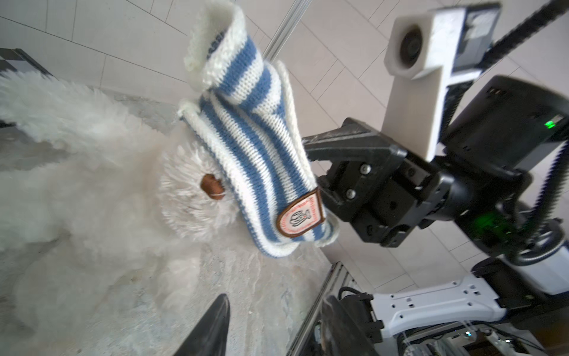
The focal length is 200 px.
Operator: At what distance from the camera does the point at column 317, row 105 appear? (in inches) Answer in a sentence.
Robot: The point at column 317, row 105 appears at a camera distance of 28.6 inches.
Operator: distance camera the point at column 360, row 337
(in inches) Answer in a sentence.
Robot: The distance between the lens and the point at column 360, row 337 is 2.6 inches.
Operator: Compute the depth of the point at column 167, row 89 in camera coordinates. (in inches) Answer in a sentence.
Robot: Looking through the camera, the point at column 167, row 89 is about 25.1 inches away.
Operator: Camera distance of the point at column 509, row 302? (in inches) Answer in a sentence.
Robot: The depth of the point at column 509, row 302 is 12.6 inches.
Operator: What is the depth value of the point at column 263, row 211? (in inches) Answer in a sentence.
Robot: The z-distance from the camera to the point at column 263, row 211 is 4.8 inches.
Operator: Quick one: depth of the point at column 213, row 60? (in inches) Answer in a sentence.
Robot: The point at column 213, row 60 sits 3.6 inches from the camera.
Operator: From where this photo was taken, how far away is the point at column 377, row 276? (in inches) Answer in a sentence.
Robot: Looking through the camera, the point at column 377, row 276 is about 27.7 inches away.
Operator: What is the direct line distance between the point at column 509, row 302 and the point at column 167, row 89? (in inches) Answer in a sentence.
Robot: In the real scene, the point at column 509, row 302 and the point at column 167, row 89 are separated by 36.2 inches, point to point.
